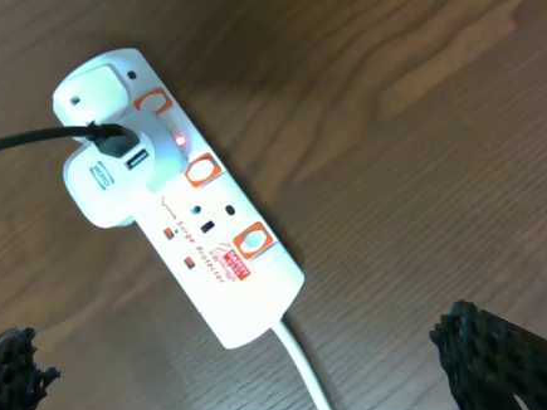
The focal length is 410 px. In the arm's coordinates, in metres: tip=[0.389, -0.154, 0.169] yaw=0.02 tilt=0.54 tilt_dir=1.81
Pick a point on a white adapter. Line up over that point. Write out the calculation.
White adapter: at (149, 176)
Going straight down, the gripper lands at: (257, 287)
Error right in the picture ≈ -0.059 m
Error up in the picture ≈ 0.063 m
Picture right, in the arm's axes = (cos(yaw), sin(yaw)) = (cos(0.02), sin(0.02)) = (1.000, 0.020)
Picture up, in the arm's axes = (-sin(yaw), cos(yaw)) = (-0.020, 1.000)
Move = error right · picture right + error up · picture up = -0.059 · (1.000, 0.020) + 0.063 · (-0.020, 1.000) = (-0.060, 0.062) m
Target = tip + move = (0.389, -0.154) + (-0.060, 0.062) = (0.329, -0.092) m
Length of the move = √((-0.060)² + 0.062²) = 0.086 m
Lined up before moving (within 0.02 m)? 0.086 ≥ 0.02, so no
